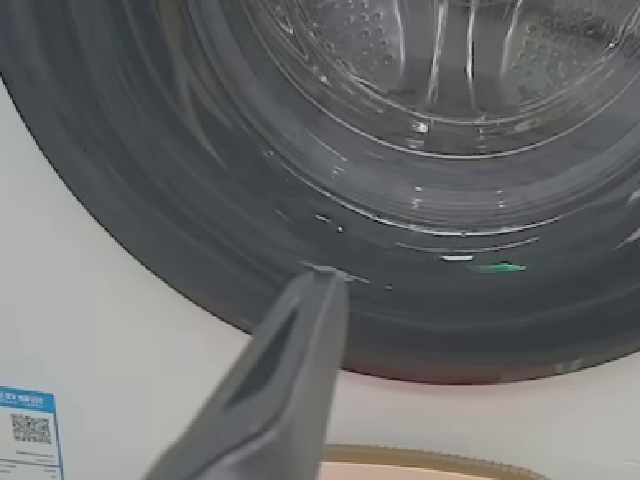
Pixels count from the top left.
Operator: What's the depth to pixel (494, 332)?
Robot: 0.431 meters.
Operator: Work out how far pixel (537, 411) is from the camera's viewpoint.
Robot: 0.540 meters.
Operator: Guess how far pixel (527, 230) is from the lens.
Robot: 0.418 meters.
Operator: distance from pixel (537, 411) to pixel (43, 318)?
Robot: 0.306 meters.
Operator: What's the distance from my viewpoint to pixel (13, 10)?
Robot: 0.386 meters.
Operator: Give an estimate of the distance between pixel (612, 272) and pixel (13, 10).
Robot: 0.309 meters.
